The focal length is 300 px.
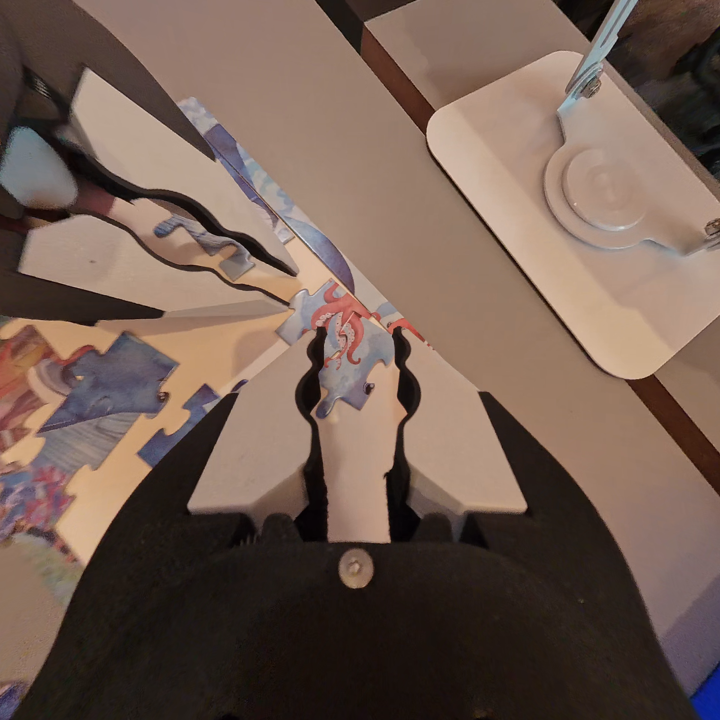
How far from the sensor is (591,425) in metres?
0.18

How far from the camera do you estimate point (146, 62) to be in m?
0.20

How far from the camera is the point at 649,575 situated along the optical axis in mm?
170

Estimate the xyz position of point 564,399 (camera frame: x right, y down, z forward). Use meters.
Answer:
(0.126, 0.025, 0.185)

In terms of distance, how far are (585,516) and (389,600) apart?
44mm

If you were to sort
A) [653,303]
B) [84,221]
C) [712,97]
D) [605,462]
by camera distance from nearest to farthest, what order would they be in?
1. [84,221]
2. [605,462]
3. [653,303]
4. [712,97]

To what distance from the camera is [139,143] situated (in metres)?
0.10

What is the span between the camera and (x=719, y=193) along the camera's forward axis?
22.8 centimetres

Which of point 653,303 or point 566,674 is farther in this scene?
point 653,303

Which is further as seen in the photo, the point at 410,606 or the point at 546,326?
the point at 546,326

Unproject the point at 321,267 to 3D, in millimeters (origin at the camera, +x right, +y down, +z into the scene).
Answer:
(-23, -57, 186)

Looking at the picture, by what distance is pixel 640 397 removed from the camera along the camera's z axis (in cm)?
19.1

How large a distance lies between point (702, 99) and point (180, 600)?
92.92 inches

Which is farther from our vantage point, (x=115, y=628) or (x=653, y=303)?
(x=653, y=303)

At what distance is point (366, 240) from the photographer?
0.631 feet

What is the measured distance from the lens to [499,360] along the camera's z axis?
0.19 m

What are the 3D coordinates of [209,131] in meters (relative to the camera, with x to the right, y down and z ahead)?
(-0.097, -0.147, 0.195)

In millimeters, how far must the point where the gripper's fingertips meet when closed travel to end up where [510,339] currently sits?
101

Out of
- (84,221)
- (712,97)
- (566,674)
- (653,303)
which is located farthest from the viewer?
(712,97)

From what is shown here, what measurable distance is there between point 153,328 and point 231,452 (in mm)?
131

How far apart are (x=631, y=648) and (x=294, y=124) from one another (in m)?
0.27

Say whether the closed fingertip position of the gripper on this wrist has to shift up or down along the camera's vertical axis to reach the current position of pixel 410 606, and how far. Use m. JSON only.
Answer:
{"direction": "down", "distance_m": 0.052}

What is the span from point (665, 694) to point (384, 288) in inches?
6.83

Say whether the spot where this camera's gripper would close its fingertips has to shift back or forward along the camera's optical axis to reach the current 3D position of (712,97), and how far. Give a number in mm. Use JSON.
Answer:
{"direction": "forward", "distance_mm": 607}

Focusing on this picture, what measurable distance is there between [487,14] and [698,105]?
197.6cm

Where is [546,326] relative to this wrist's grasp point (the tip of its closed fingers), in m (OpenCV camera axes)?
(0.119, -0.006, 0.041)

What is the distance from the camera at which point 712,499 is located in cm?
18.3
